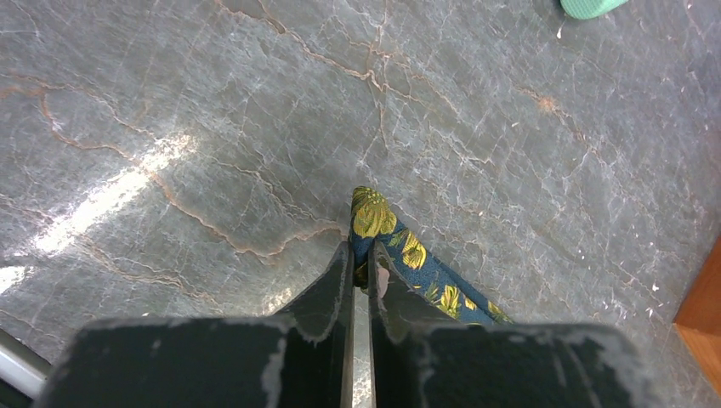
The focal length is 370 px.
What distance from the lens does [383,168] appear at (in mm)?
230

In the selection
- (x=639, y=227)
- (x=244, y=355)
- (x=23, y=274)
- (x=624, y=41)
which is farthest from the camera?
(x=639, y=227)

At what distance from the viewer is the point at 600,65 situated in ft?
1.007

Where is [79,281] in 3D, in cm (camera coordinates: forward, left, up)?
(17.0, 13.4, -3.6)

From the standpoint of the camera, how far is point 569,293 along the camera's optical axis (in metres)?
0.310

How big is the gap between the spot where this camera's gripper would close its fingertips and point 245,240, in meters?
0.081

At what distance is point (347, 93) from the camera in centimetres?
21.7

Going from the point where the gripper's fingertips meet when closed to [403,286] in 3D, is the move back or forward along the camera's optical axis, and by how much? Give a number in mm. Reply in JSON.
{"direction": "back", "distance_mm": 53}

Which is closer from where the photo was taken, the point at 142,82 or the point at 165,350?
the point at 165,350

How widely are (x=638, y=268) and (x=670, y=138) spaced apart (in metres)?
0.131

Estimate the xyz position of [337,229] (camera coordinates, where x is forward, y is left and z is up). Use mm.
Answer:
(220, 17, -15)

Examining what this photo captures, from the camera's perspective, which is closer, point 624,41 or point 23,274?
point 23,274

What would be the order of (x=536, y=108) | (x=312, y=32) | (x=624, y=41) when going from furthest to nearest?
(x=624, y=41) → (x=536, y=108) → (x=312, y=32)

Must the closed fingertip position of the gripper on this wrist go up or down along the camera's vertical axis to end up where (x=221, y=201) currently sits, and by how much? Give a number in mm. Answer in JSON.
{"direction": "up", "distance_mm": 20}

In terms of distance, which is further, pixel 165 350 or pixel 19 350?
pixel 19 350

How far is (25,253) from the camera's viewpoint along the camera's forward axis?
0.161 meters

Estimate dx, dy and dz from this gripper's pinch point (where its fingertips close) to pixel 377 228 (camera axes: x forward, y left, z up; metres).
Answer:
(0.007, -0.007, 0.009)

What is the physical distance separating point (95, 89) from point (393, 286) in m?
0.167

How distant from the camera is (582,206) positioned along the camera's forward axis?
1.015 feet

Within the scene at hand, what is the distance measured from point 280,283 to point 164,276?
0.193 ft

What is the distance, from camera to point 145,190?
0.585 feet

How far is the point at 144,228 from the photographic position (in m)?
0.179

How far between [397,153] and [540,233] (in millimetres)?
143

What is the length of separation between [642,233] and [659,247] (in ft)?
0.114

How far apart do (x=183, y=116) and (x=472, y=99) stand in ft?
0.599

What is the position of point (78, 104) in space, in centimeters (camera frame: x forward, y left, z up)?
(16.5, 13.1, 4.6)

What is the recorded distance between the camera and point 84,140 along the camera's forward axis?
6.57 inches
